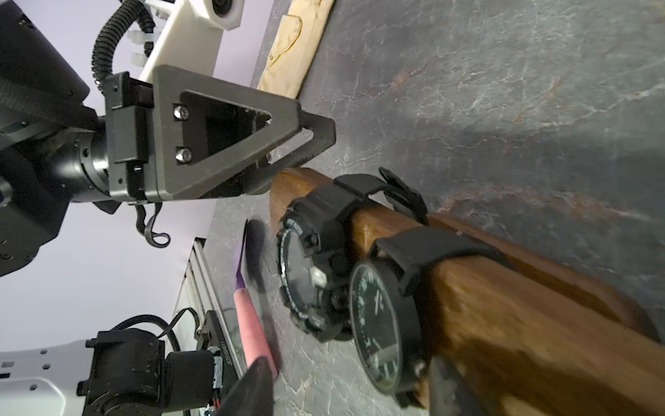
Report the depth value at pixel (574, 59).
A) 30.4 centimetres
B) 16.1 centimetres
B) 16.1 centimetres
Roughly how much farther back than pixel (83, 12) is pixel (171, 309)?
A) 23.3 centimetres
B) 32.8 centimetres
A) 23.3 centimetres
What's the additional depth of pixel (384, 156) compared with pixel (657, 221)?
A) 14.2 centimetres
B) 6.7 centimetres
A) 14.2 centimetres
If you stretched a string from pixel (158, 289) straight to pixel (574, 59), how long would it be?
A) 76.0 centimetres
B) 9.1 centimetres
C) 37.4 centimetres
D) 18.4 centimetres
A) 76.0 centimetres
If I drew a straight line from pixel (87, 16) to pixel (83, 12), how long would it be? Measure in cm.
0.6 centimetres
Along the viewing direction, how far away is pixel (158, 289)?
A) 44.6 centimetres
B) 71.7 centimetres
C) 115.2 centimetres
B) 71.7 centimetres
Work out how far pixel (87, 16) is from the camera's viewpoint.
A) 51.6 centimetres
B) 73.0 centimetres
A) 51.6 centimetres
Can you measure pixel (384, 156) to pixel (657, 221)?
A) 9.8 centimetres
B) 5.6 centimetres
C) 30.0 centimetres
D) 17.1 centimetres
D) 17.1 centimetres
